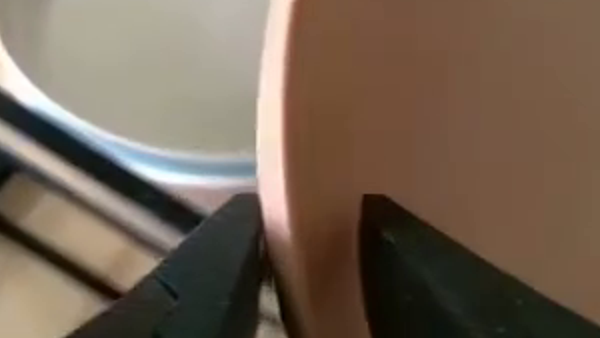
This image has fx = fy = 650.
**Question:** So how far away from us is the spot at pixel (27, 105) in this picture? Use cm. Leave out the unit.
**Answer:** 22.0

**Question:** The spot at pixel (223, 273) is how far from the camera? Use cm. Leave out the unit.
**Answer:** 7.6

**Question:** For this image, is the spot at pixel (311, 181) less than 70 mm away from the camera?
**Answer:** no

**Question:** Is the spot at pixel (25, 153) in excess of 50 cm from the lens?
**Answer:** no

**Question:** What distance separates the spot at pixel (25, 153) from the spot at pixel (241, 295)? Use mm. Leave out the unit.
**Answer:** 199

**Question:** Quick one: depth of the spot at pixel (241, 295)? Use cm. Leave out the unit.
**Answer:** 7.6

